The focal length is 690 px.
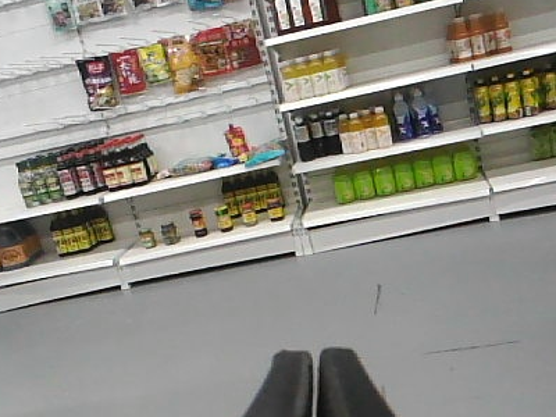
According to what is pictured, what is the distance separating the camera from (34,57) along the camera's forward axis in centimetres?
356.6

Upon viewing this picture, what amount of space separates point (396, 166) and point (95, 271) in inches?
61.28

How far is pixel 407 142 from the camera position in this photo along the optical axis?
3139mm

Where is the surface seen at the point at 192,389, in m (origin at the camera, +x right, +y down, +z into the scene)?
(-0.274, 0.583, 2.208)

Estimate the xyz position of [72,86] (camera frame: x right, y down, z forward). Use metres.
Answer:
(-1.039, -0.616, 3.588)

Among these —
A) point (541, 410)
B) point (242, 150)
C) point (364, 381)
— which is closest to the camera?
point (364, 381)

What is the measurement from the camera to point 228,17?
3.386m

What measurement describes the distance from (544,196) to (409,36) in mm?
978

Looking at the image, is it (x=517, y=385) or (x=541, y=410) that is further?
(x=517, y=385)

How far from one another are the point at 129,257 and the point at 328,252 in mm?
989

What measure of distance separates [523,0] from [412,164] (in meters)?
0.892

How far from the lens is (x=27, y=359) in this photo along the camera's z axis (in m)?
2.822

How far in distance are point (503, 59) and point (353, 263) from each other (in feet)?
3.623

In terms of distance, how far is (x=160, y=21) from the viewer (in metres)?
3.432

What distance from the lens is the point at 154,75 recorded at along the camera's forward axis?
346.2 cm

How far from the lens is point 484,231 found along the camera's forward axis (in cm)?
297.6

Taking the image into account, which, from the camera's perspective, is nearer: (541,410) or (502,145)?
(541,410)

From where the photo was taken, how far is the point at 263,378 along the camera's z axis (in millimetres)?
2163

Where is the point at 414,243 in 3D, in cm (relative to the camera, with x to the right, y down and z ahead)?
(60.8, 15.9, 303.2)

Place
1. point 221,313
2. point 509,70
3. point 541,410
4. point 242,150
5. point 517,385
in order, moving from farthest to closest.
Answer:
point 242,150 → point 509,70 → point 221,313 → point 517,385 → point 541,410

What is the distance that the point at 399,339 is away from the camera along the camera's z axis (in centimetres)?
220.1

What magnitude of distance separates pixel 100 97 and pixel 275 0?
1036mm

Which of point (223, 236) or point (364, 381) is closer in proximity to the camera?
point (364, 381)
